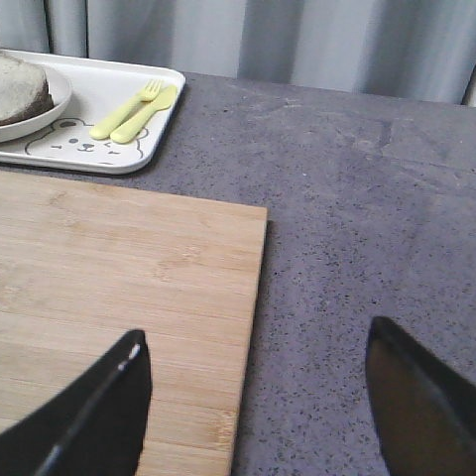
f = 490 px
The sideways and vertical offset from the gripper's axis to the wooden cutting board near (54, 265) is 14.4 cm to the left and 7.6 cm down.
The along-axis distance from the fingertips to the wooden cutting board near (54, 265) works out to 21.4 cm.
